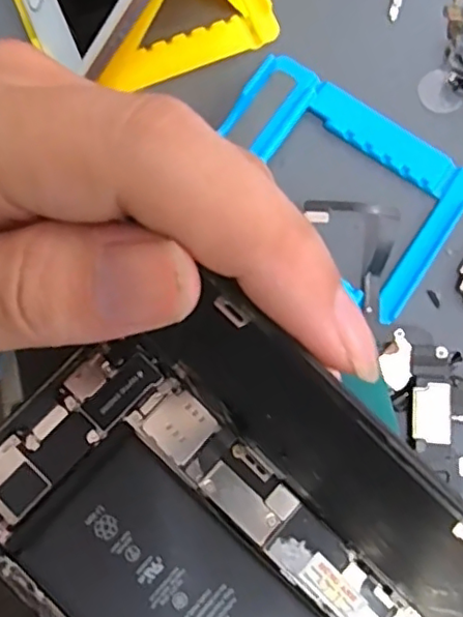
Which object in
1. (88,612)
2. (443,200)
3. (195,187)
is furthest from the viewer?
(443,200)

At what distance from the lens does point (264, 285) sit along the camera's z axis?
10.3cm

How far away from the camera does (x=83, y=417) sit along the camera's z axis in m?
0.17

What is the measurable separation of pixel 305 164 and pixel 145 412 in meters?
0.10

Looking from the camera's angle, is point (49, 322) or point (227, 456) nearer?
point (49, 322)

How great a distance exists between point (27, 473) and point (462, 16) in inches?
8.45

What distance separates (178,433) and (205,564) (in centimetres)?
3.5

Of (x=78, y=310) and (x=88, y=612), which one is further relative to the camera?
(x=88, y=612)

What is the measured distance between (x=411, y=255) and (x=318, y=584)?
0.10 m

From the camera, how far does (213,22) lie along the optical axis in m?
0.22

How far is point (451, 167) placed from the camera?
0.694ft

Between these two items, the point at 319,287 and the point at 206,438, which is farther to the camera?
the point at 206,438

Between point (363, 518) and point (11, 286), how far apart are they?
109 mm

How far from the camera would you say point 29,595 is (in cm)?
16.0

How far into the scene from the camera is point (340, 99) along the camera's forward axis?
21.6cm

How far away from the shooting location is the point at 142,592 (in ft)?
0.53

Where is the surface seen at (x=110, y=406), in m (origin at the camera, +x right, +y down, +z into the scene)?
(-0.034, 0.027, 0.172)

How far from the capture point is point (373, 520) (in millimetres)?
164

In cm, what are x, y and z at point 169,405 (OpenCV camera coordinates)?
(-1.7, 2.7, 17.3)

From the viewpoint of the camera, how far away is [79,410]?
0.563 feet

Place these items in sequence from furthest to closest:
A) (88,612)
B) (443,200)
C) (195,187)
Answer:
1. (443,200)
2. (88,612)
3. (195,187)

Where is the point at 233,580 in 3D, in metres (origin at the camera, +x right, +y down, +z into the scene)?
(0.001, 0.071, 0.162)
